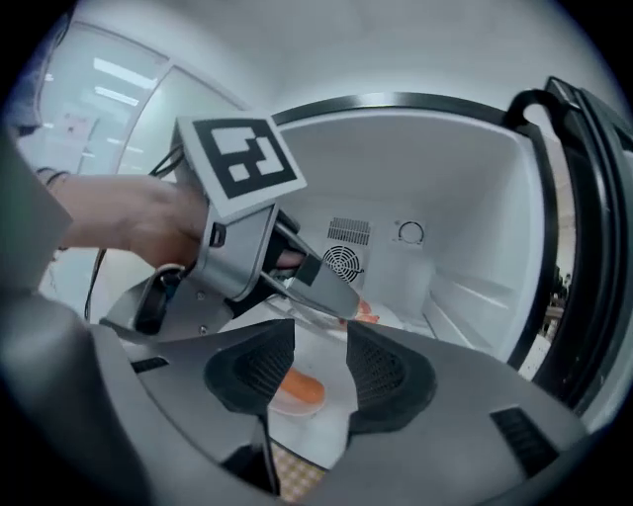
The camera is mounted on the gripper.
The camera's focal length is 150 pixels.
Query: How far is point (x=377, y=116) from point (x=406, y=298)? I need it in centimetres.
Result: 27.6
Query: Pick the nearer of point (x=309, y=171) and point (x=377, y=116).
Result: point (x=377, y=116)
Query: point (x=231, y=271) or point (x=401, y=239) nearer to camera
Result: point (x=231, y=271)
Query: Can you tell if point (x=401, y=140) is more than 20 cm away from the camera?
Result: No
Query: Going by depth from the camera, is point (x=406, y=298) the nearer one relative to point (x=229, y=296)?
Result: No
Query: So how far is point (x=401, y=239) from point (x=231, y=271)? I need it in centimetres.
Result: 27.4
